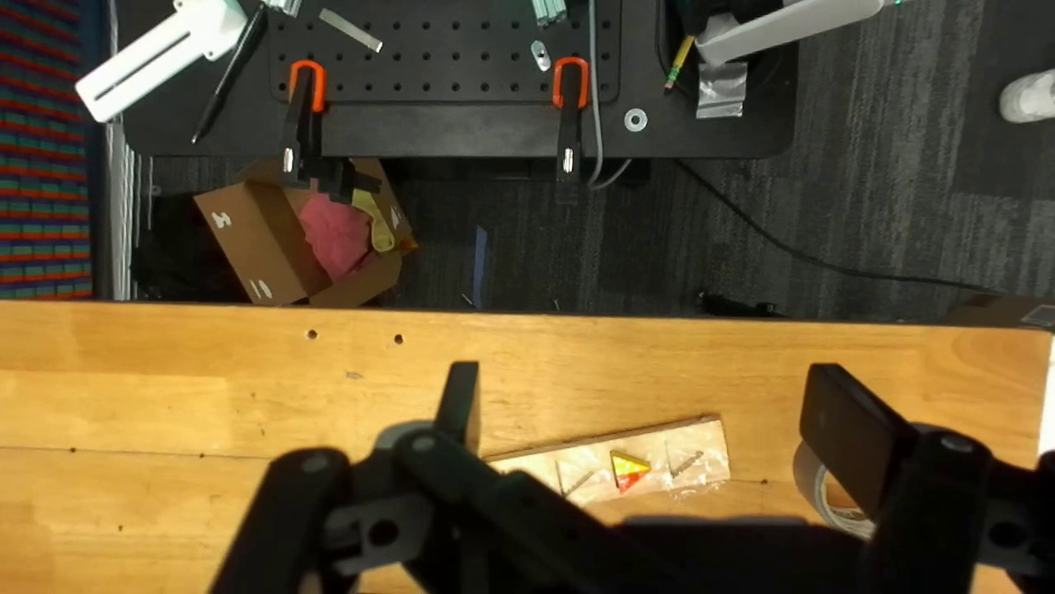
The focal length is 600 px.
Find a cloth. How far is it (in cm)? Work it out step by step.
Location: (335, 223)
Endpoints: (320, 194), (358, 267)
Size in pixels = sqrt((358 - 320)**2 + (267 - 194)**2) = 82 px
Actual size ~ 18.5 cm
Depth = focal length * actual size / size in pixels = 600 * 18.5 / 82 = 135.4 cm
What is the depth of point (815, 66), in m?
1.350
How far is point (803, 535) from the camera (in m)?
0.093
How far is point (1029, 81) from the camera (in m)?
1.275
